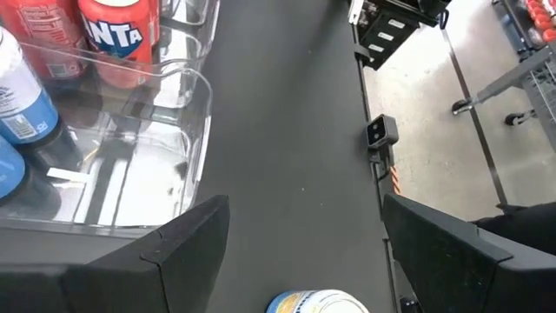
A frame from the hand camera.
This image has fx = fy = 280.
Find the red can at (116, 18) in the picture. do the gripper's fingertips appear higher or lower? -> lower
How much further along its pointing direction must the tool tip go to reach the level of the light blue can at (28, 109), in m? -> 0.168
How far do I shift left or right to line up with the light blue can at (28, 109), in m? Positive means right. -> -0.251
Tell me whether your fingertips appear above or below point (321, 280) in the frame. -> above
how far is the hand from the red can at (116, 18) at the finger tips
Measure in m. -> 0.294
